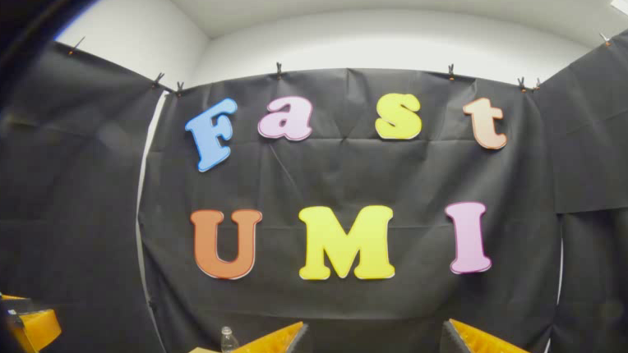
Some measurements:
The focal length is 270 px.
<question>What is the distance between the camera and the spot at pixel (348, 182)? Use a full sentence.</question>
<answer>From the lens, the spot at pixel (348, 182) is about 1.041 metres away.</answer>
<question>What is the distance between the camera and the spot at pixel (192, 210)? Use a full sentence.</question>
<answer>From the lens, the spot at pixel (192, 210) is about 1.008 metres away.</answer>
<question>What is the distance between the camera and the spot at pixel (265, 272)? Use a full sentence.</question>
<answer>From the lens, the spot at pixel (265, 272) is about 0.951 metres away.</answer>
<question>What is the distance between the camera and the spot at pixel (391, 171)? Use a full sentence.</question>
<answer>From the lens, the spot at pixel (391, 171) is about 1.030 metres away.</answer>
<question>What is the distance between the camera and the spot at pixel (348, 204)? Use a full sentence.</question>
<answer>From the lens, the spot at pixel (348, 204) is about 1.014 metres away.</answer>
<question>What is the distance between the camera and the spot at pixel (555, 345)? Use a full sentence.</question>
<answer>From the lens, the spot at pixel (555, 345) is about 0.507 metres away.</answer>
